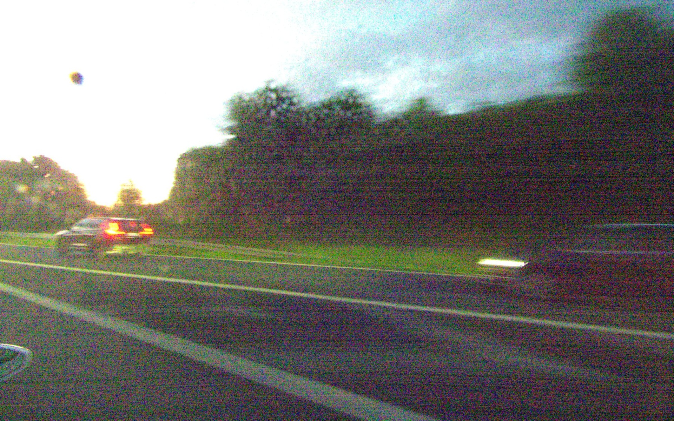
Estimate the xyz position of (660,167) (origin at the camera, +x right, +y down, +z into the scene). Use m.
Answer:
(12.46, -1.85, 13.30)

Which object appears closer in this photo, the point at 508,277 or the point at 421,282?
the point at 508,277

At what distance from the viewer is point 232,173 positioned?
2375 centimetres

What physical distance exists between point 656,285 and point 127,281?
1077cm

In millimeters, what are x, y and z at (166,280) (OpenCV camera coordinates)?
(-4126, 1488, 8342)

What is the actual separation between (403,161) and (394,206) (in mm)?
2319

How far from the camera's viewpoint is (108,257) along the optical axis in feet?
44.2

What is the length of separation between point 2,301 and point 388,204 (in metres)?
14.5

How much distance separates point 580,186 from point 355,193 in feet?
33.5

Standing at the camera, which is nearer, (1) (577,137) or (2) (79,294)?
(2) (79,294)

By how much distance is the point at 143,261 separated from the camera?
12768 millimetres

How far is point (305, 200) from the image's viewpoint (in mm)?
19947

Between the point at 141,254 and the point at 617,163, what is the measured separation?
769 inches

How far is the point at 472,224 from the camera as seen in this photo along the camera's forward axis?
15535 mm

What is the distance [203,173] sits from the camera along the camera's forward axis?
24.9 metres

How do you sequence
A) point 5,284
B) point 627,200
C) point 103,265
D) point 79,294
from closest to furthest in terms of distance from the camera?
point 79,294 < point 5,284 < point 103,265 < point 627,200

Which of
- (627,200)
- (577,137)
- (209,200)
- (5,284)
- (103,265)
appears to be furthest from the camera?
(209,200)

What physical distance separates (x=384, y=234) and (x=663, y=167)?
37.2 ft

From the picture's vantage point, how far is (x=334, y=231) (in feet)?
58.1

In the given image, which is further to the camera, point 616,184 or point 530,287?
point 616,184

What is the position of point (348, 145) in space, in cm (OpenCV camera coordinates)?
(64, -403, 2028)

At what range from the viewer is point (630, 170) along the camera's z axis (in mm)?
13859

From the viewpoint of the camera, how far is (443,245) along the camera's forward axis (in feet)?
46.7
